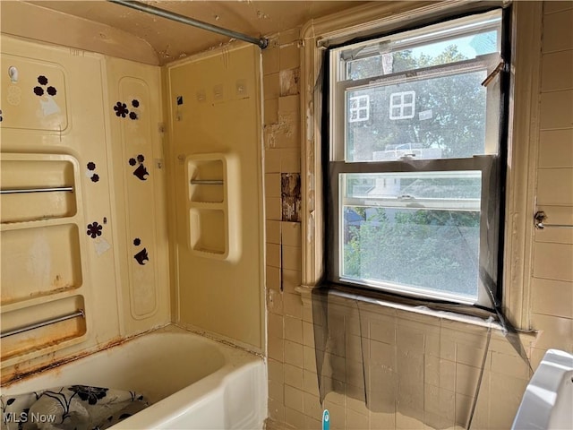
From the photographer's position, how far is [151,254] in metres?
2.41

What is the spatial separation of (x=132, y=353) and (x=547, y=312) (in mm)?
2003

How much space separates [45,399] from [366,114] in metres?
1.89

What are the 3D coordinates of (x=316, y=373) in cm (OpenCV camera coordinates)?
(14, 74, 185)

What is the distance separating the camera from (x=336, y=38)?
5.61 feet

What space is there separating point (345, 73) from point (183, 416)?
161 centimetres

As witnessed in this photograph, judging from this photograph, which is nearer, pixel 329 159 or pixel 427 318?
pixel 427 318

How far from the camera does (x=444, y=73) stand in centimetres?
146

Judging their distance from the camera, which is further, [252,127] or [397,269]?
[252,127]

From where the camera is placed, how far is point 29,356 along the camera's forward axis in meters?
1.88

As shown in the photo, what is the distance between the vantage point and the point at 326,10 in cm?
164

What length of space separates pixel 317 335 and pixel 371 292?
1.07ft

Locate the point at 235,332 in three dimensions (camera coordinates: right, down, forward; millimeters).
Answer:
(-279, 637, 2156)

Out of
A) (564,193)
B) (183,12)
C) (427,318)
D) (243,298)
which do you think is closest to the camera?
(564,193)

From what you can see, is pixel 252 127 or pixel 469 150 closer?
pixel 469 150

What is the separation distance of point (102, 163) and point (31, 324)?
0.87 m

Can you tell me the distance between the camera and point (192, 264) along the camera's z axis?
2.35 m

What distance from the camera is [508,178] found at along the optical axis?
131cm

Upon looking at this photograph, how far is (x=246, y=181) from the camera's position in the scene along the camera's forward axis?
2023 mm

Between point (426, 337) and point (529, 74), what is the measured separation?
97 cm

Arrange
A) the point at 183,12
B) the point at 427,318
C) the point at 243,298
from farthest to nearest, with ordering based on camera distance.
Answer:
1. the point at 243,298
2. the point at 183,12
3. the point at 427,318

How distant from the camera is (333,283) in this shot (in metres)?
1.84

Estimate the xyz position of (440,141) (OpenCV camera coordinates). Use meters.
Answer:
(0.58, -0.28, 1.49)
